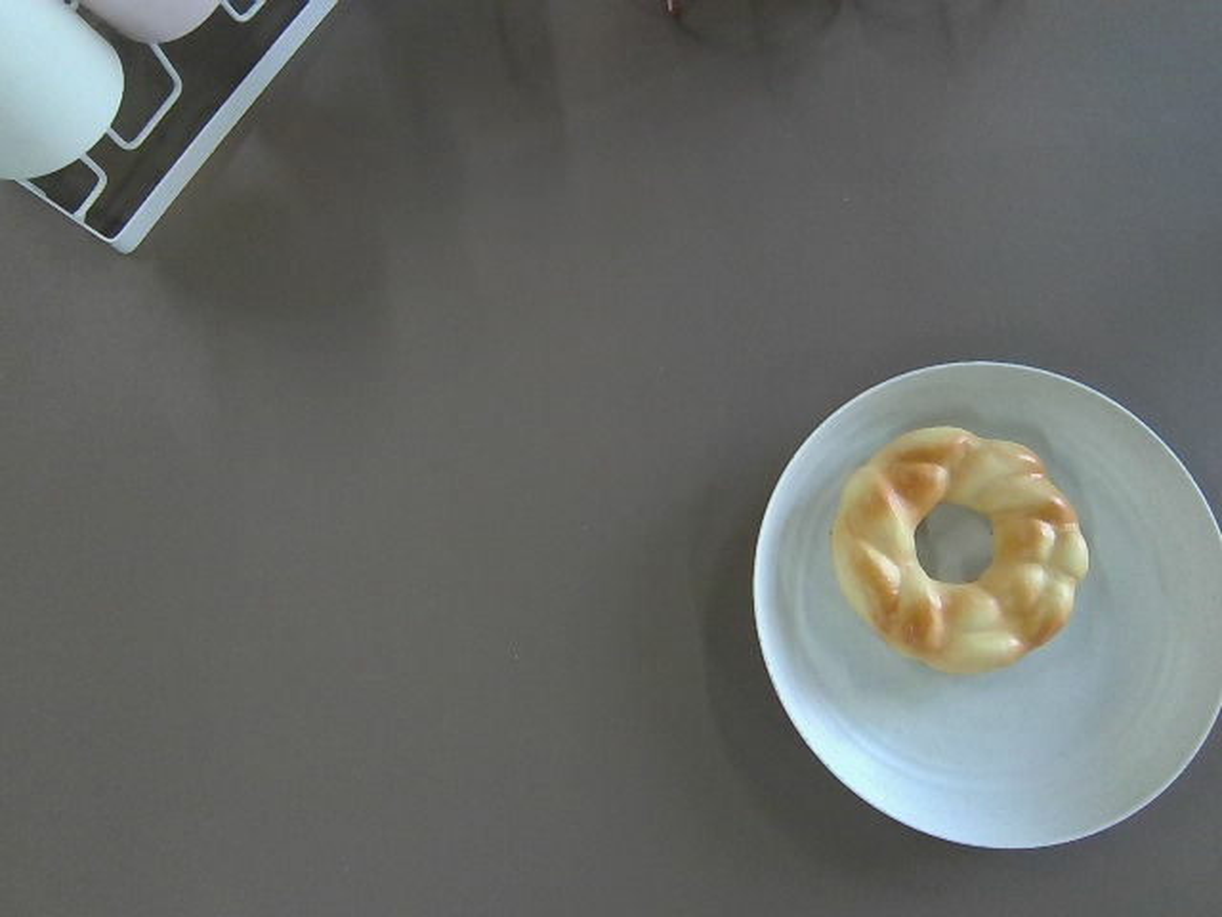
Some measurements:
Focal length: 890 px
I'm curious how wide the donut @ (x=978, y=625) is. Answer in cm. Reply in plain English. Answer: The width of the donut @ (x=978, y=625) is 10 cm.
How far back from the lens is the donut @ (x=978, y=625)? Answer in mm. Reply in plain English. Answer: The distance between the lens and the donut @ (x=978, y=625) is 360 mm.
